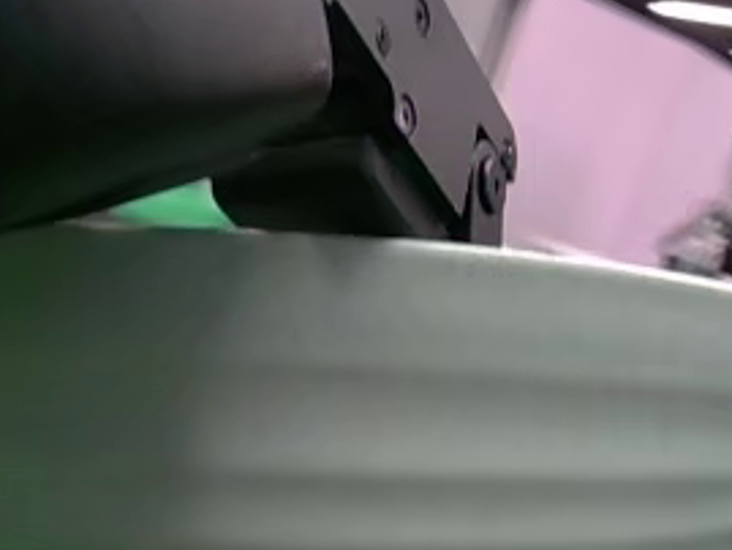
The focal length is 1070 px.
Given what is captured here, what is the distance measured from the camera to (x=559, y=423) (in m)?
0.099

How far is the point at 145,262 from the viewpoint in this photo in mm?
87

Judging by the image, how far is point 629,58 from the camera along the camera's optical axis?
5187 mm

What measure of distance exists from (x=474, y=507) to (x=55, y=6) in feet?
0.193

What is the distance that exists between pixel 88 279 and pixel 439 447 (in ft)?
0.110

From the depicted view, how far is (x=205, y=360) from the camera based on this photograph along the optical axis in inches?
3.47

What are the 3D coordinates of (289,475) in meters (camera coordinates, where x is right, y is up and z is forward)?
(-0.007, -0.017, 0.091)

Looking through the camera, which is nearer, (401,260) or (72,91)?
(72,91)

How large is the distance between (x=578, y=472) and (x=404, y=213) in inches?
1.24

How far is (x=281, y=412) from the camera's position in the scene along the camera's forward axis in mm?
90

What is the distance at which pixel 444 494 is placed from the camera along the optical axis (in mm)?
96

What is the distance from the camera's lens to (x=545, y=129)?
5270 millimetres

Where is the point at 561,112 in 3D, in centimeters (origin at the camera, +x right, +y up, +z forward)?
(93.5, 76.1, 525.1)

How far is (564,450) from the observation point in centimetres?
10.0

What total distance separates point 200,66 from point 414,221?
0.050m

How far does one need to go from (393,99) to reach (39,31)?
0.161ft

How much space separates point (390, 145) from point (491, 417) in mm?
29

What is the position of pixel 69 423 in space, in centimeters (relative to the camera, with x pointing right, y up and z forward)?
(-2.5, -1.3, 9.0)

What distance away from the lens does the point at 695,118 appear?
517.1 centimetres
